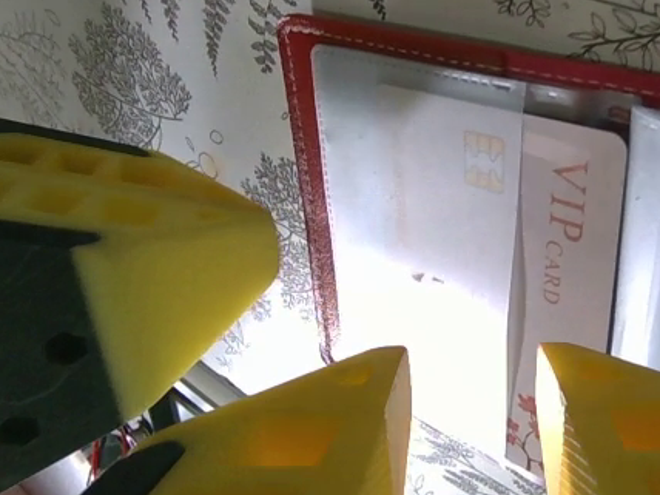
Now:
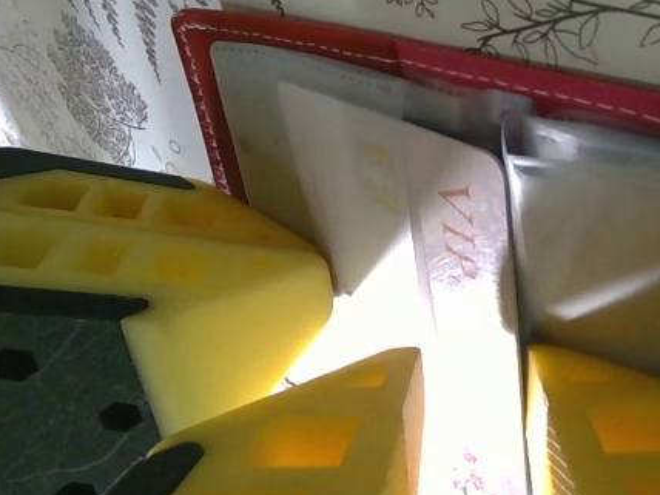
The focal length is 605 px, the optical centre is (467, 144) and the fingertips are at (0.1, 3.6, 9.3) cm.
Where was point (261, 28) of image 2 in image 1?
[366, 35]
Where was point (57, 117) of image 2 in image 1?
[60, 108]
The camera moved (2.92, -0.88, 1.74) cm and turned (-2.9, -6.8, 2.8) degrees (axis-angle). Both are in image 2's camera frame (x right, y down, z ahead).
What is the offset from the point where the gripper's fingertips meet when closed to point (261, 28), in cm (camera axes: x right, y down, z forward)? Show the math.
In image 1: (366, 35)
Lens distortion: small
Without the rotation = (366, 35) rotated by (2.9, 6.8, -2.8) degrees = (432, 8)
Disparity in x = 432 - 261 = 171 px
Pixels from centre = 432 - 467 = -35 px
Depth = (focal length * move right - pixels from centre * move ahead) / disparity = (605 * 2.92 - (-35) * 1.74) / 171 = (1766.6 - (-60.9)) / 171 = 1827.5 / 171 = 10.7 cm
Right of the camera = (x - centre x) * depth / focal length = (261 - 467) * 10.7 / 605 = -3.6 cm
Down from the camera = (y - centre y) * depth / focal length = (28 - 144) * 10.7 / 605 = -2.1 cm
From the fingertips = (right, down, depth) - fingertips = (-3.6, -2.1, 10.7) - (0.1, 3.6, 9.3) = (-3.7, -5.7, 1.4) cm
Is that point where the fingertips would close? no
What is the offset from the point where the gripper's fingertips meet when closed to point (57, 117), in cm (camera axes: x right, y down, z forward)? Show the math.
In image 1: (60, 108)
Lens distortion: small
Without the rotation = (60, 108) rotated by (2.9, 6.8, -2.8) degrees = (154, 98)
Disparity in x = 154 - 57 = 97 px
Pixels from centre = 154 - 467 = -313 px
Depth = (focal length * move right - pixels from centre * move ahead) / disparity = (605 * 2.92 - (-313) * 1.74) / 97 = (1766.6 - (-544.62)) / 97 = 2311.22 / 97 = 23.8 cm
Right of the camera ~ -16.3 cm
Down from the camera ~ -1.1 cm
From the fingertips = (right, down, depth) - fingertips = (-16.3, -1.1, 23.8) - (0.1, 3.6, 9.3) = (-16.4, -4.7, 14.5) cm
Is that point where the fingertips would close? no
